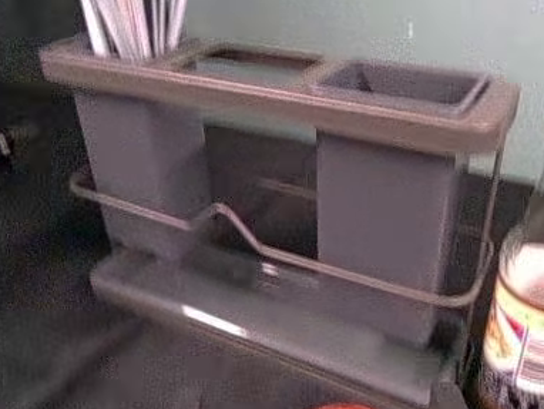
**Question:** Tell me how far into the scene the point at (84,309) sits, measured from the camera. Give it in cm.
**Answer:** 35.7 centimeters

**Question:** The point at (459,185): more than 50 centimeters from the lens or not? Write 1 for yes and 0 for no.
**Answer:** 0

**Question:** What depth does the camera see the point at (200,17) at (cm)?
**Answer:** 92.0 centimeters

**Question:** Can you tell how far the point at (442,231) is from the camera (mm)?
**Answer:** 229 millimeters

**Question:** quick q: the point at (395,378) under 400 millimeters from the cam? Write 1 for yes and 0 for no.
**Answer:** 1

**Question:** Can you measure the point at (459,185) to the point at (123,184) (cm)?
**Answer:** 18.8 centimeters

